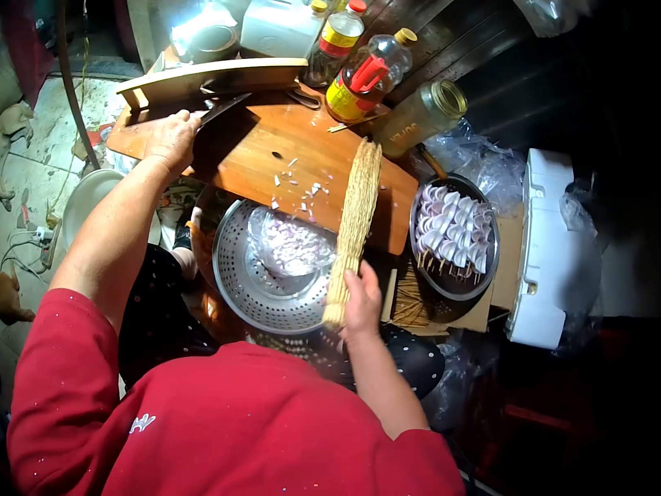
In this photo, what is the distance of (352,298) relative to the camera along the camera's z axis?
37.4 cm

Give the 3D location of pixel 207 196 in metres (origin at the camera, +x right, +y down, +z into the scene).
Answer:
(-0.300, -0.126, 0.565)

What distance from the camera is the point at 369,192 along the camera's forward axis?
45.5 cm

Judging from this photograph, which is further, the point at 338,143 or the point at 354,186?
the point at 338,143

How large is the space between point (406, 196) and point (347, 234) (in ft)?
0.951

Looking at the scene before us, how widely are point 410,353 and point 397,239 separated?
0.295 metres

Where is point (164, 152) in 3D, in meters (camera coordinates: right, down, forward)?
(-0.238, -0.136, 0.291)

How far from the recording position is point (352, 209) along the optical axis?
0.440 m

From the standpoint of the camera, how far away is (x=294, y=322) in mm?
570

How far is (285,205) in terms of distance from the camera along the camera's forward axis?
20.98 inches

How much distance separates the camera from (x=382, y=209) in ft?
2.053

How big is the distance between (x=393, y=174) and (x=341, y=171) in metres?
0.149

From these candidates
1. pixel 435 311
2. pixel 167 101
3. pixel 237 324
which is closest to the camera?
pixel 167 101

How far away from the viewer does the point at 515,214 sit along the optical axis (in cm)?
73.2

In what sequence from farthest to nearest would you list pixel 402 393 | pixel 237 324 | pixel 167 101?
pixel 237 324, pixel 167 101, pixel 402 393

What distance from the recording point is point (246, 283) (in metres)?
0.591

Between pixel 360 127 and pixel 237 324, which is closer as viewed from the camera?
pixel 360 127

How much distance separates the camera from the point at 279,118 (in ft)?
1.711

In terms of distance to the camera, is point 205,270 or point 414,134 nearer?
point 414,134

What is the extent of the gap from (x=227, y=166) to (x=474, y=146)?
0.733 m

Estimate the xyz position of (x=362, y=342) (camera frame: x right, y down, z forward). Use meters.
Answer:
(0.049, 0.143, 0.365)

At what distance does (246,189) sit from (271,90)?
10.04 inches

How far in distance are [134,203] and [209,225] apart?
367 mm
